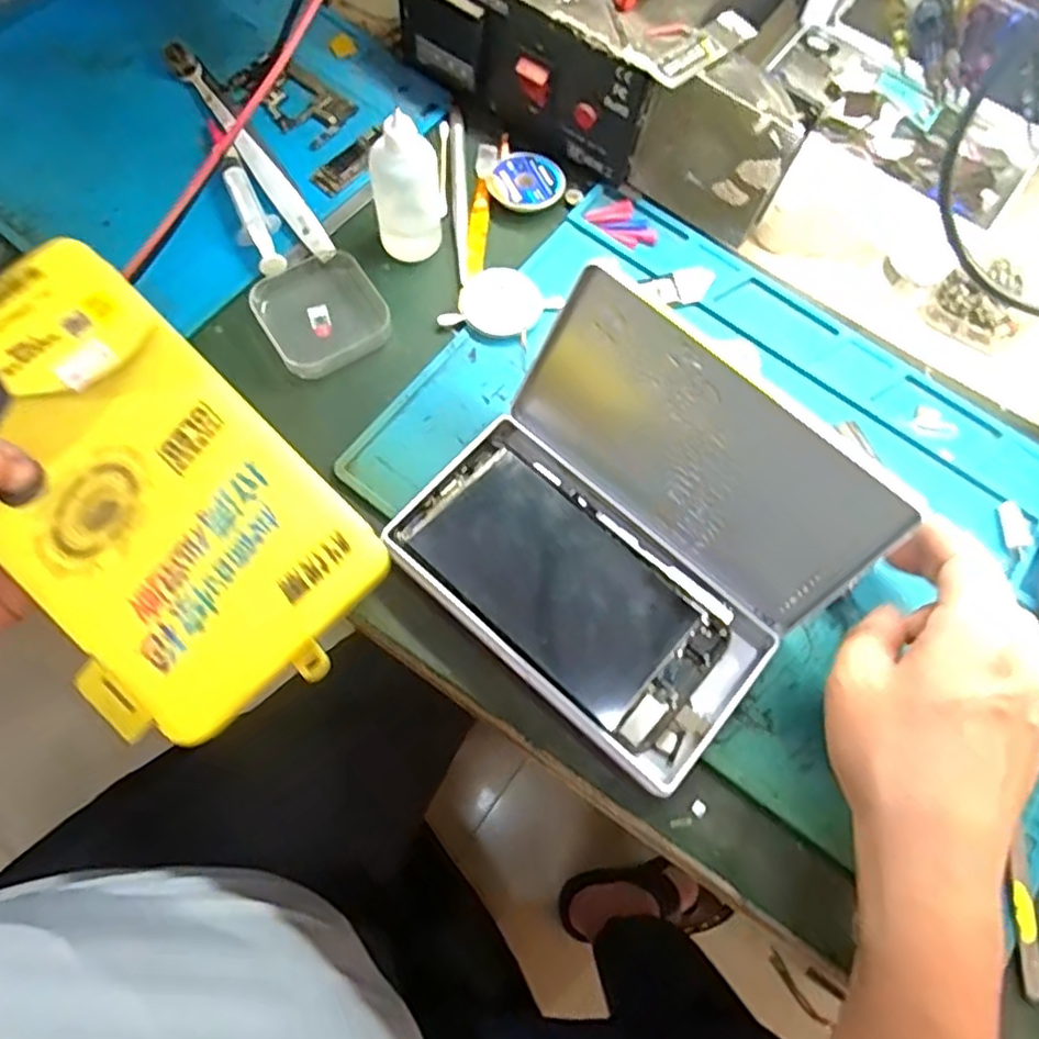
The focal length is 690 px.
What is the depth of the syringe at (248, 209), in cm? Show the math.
Opposite edges: (207, 123), (276, 276)
Real size parallel to the image plane ≈ 9.6 cm
Apparent size = √((276 − 207)² + (276 − 123)²) = 168 px
Distance from the camera = focal length × real size / apparent size = 690 × 9.6 / 168 = 39.4 cm
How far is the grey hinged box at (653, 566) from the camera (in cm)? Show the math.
Opposite edges: (574, 286), (883, 557)
Real size parallel to the image plane ≈ 18.7 cm
Apparent size = √((883 − 574)² + (557 − 286)²) = 411 px
Distance from the camera = focal length × real size / apparent size = 690 × 18.7 / 411 = 31.4 cm
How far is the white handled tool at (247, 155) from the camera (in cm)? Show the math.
Opposite edges: (168, 45), (329, 258)
Real size parallel to the image plane ≈ 15.6 cm
Apparent size = √((329 − 168)² + (258 − 45)²) = 267 px
Distance from the camera = focal length × real size / apparent size = 690 × 15.6 / 267 = 40.3 cm
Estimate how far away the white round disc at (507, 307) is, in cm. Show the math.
Opposite edges: (457, 303), (545, 303)
Real size parallel to the image plane ≈ 5.0 cm
Apparent size = 545 − 457 = 88 px
Distance from the camera = focal length × real size / apparent size = 690 × 5.0 / 88 = 39.2 cm
